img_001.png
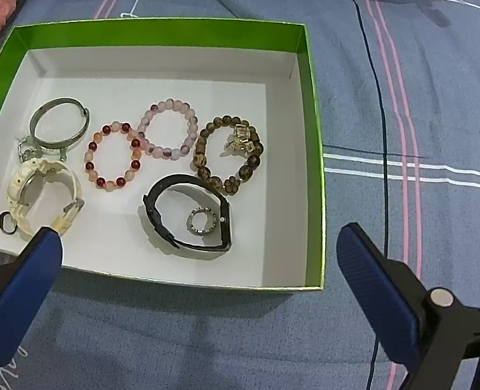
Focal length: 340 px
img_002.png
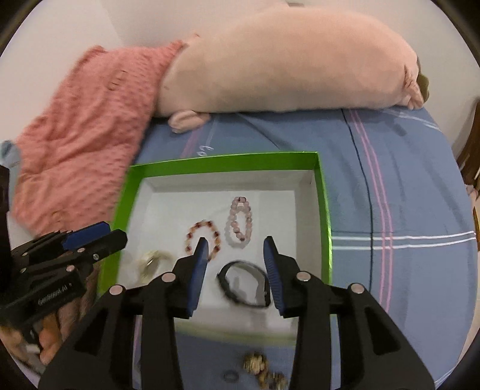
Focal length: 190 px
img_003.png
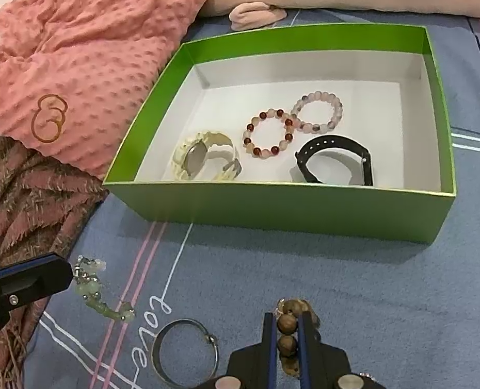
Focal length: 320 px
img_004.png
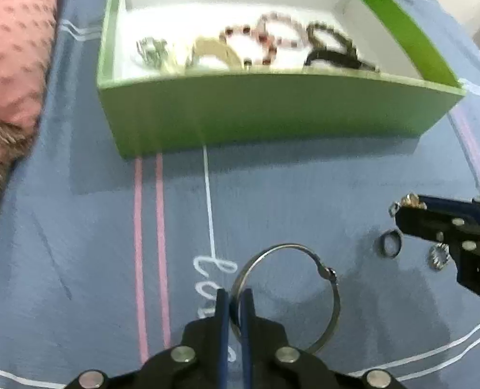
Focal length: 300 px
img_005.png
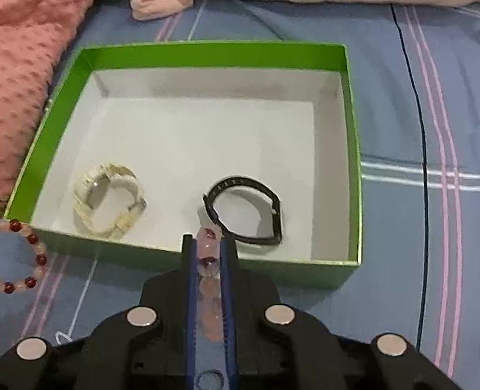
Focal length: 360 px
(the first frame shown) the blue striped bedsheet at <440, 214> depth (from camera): 278 mm
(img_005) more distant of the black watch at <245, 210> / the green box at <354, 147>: the black watch
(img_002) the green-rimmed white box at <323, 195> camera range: 181 mm
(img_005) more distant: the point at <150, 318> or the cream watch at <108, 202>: the cream watch at <108, 202>
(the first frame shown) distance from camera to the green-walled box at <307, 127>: 244 mm
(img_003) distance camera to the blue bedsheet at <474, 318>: 170 mm
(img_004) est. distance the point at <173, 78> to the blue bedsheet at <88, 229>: 106 mm
